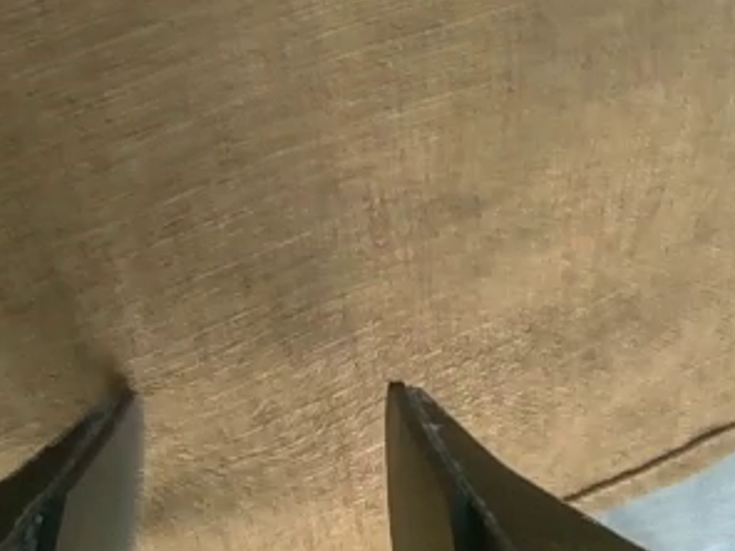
The spot at pixel (545, 323) appears at a camera distance of 18.0 cm.
Measured from the camera, the closer of the spot at pixel (117, 55) and the spot at pixel (108, 380) is the spot at pixel (117, 55).
The distance between the lens and the spot at pixel (110, 276) is 13.1 cm.
